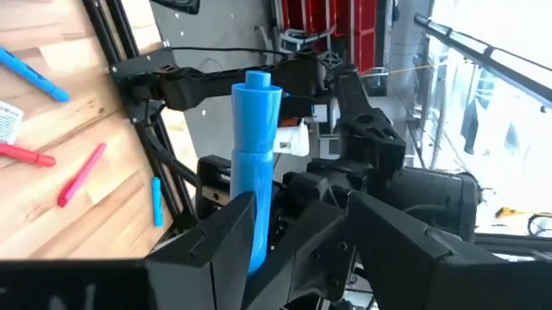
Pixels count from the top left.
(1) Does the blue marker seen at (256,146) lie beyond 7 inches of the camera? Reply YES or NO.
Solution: NO.
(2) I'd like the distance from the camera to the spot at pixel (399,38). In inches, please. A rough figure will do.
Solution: 168
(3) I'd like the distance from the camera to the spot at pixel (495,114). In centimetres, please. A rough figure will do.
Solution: 336
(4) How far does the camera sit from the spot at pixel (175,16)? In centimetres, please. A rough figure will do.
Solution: 209
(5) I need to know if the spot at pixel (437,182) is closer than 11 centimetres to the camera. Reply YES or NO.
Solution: NO.
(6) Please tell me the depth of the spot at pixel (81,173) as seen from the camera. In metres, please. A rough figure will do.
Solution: 0.49
